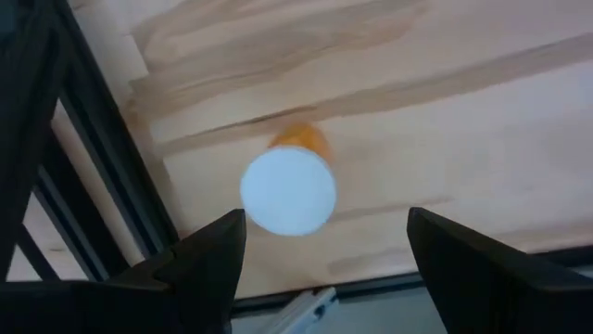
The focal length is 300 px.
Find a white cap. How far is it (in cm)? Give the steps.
Position in the image: (288, 189)
Opposite edges: (240, 190), (335, 190)
Apparent size = 335 - 240 = 95 px
Actual size ≈ 4.6 cm
Depth = focal length * actual size / apparent size = 300 * 4.6 / 95 = 14.5 cm
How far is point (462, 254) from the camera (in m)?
0.075
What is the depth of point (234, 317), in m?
0.260
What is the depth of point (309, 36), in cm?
17.7
